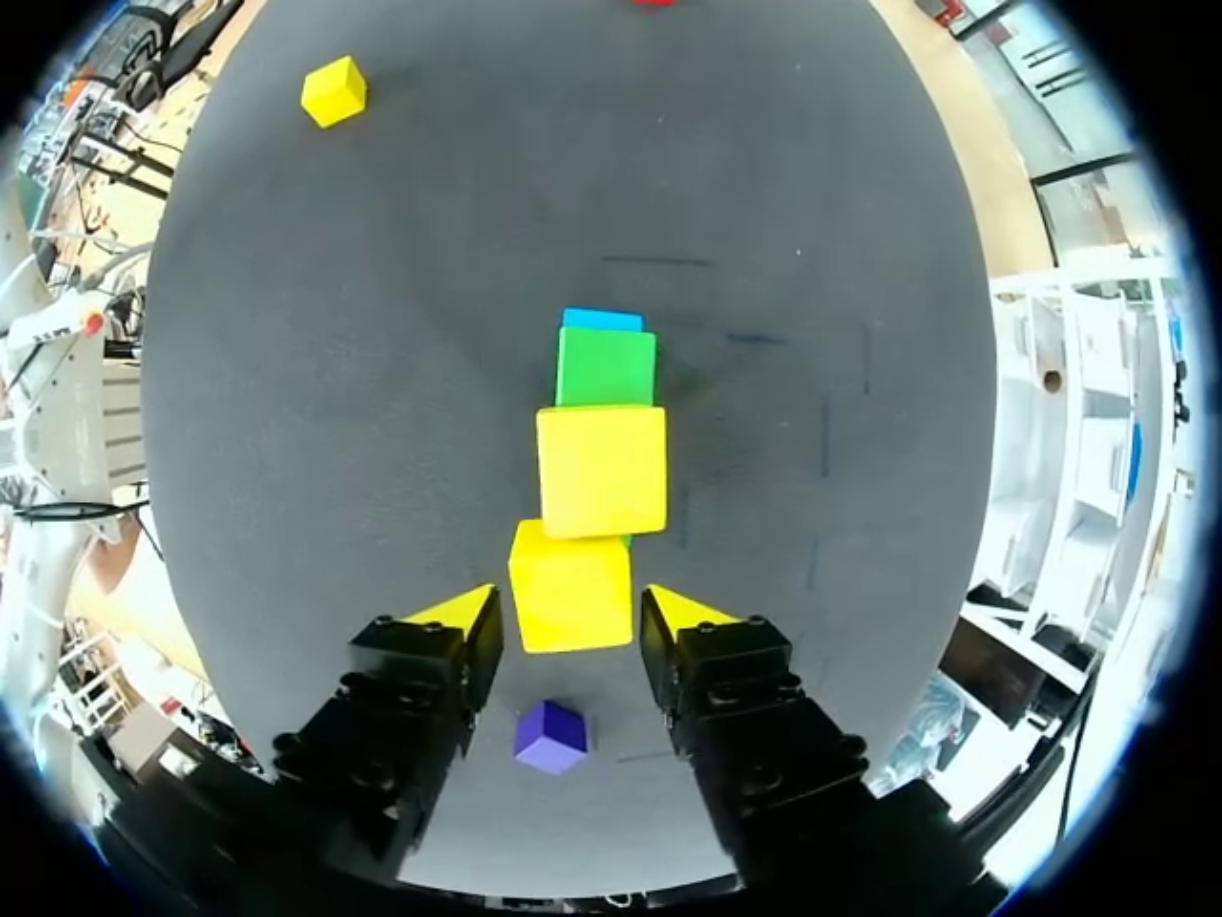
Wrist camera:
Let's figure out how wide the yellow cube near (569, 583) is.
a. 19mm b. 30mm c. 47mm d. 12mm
b. 30mm
